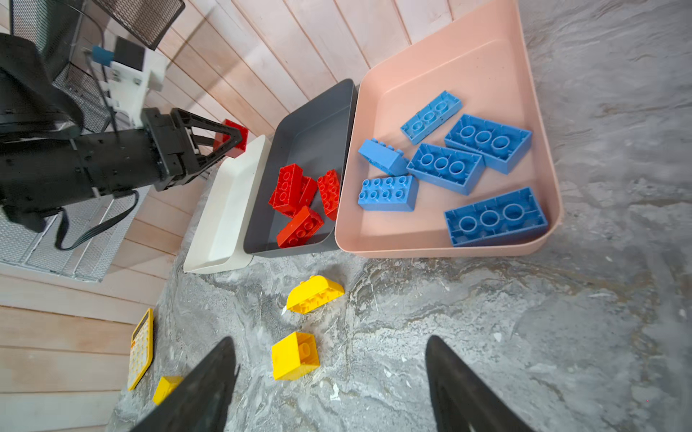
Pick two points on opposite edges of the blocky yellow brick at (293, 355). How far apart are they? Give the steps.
Actual size ~ 4.8 cm
Opposite edges: (272, 360), (317, 351)
Size in the image = sqrt((317 - 272)**2 + (360 - 351)**2) = 46 px
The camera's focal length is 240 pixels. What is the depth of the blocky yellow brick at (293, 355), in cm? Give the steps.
Depth = focal length * actual size / size in the image = 240 * 4.8 / 46 = 25.0 cm
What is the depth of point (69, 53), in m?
0.47
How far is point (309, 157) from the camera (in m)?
0.44
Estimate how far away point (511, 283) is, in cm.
18.8
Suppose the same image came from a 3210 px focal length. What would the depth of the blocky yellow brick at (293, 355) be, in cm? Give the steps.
Depth = focal length * actual size / size in the image = 3210 * 4.8 / 46 = 335.0 cm
